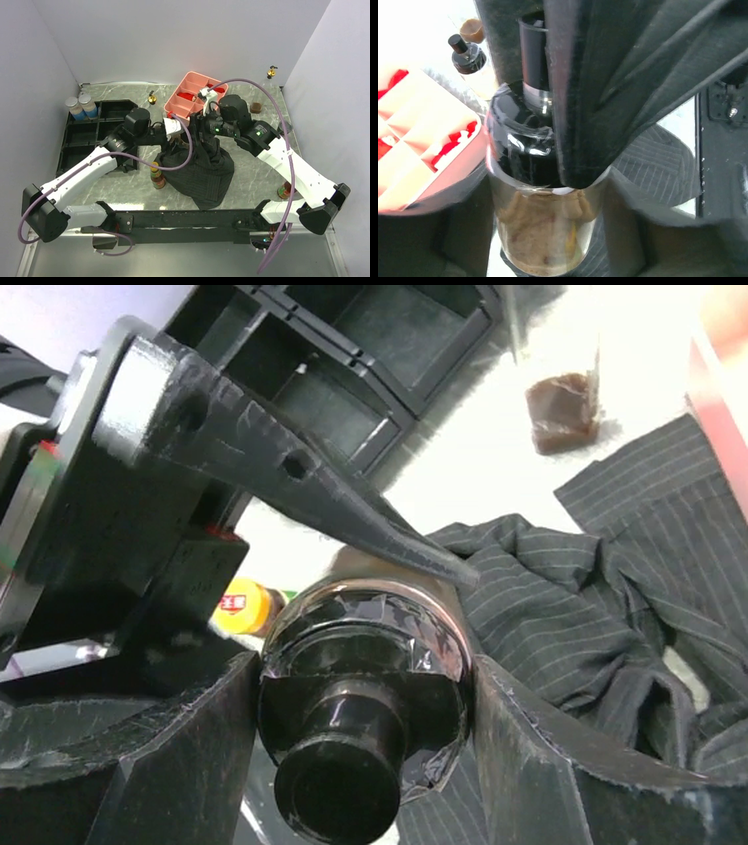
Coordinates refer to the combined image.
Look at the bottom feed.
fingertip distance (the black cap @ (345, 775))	2.0 inches
